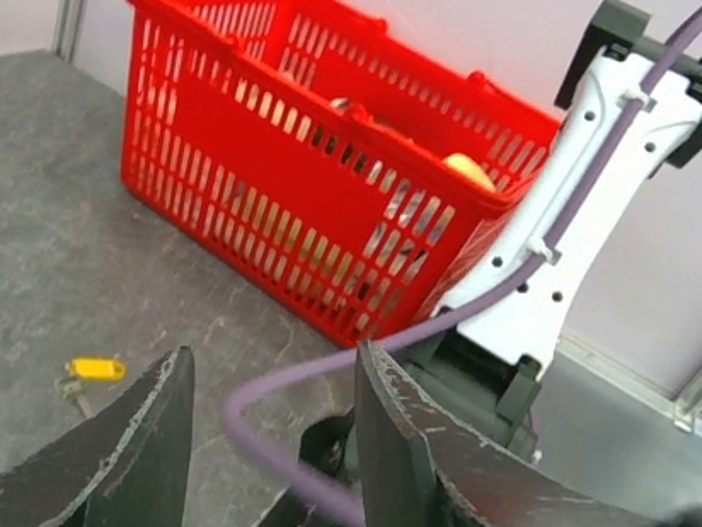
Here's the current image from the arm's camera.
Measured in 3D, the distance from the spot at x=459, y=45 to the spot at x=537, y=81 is 0.104 m.
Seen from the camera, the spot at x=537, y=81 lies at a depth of 0.897 m.
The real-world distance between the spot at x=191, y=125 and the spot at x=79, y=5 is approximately 0.504 m.
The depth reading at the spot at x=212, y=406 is 0.645 m.
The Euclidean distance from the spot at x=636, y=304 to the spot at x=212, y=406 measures 0.560 m.
